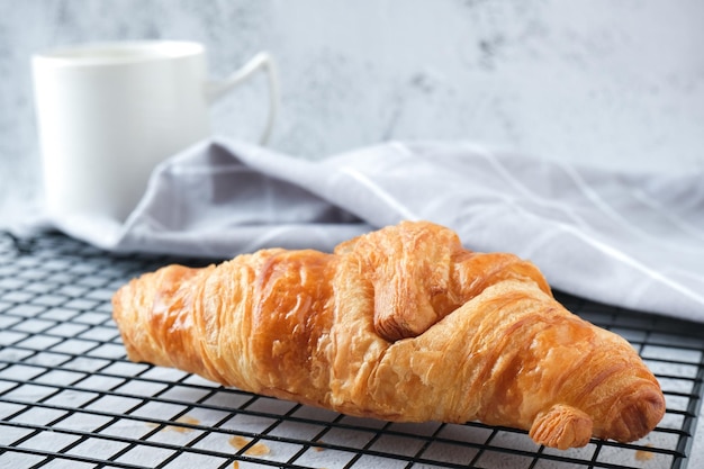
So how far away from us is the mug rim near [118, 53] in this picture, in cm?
Somewhere near 68.1 cm.

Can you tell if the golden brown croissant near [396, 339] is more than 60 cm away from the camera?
No

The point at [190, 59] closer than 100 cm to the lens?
Yes

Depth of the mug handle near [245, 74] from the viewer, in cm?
That's 68.2 cm.

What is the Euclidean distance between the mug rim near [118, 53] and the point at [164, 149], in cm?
Somewhere around 5.9 cm.

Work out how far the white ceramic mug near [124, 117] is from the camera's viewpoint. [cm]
Looks like 64.0 cm.

